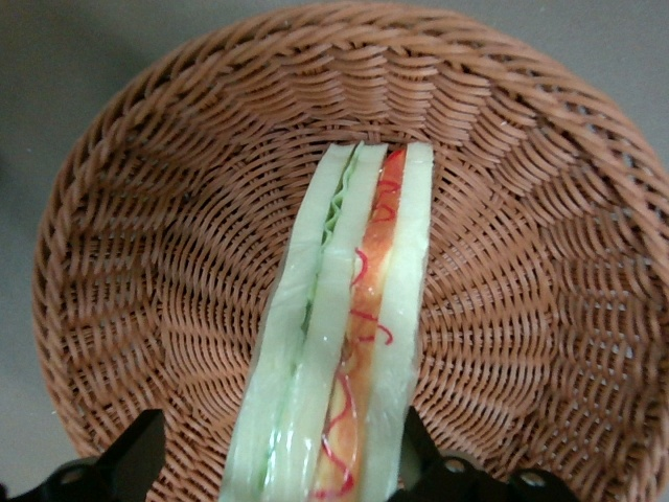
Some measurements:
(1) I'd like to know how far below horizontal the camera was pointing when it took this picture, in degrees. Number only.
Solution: 74
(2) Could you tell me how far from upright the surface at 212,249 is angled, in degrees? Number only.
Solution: 89
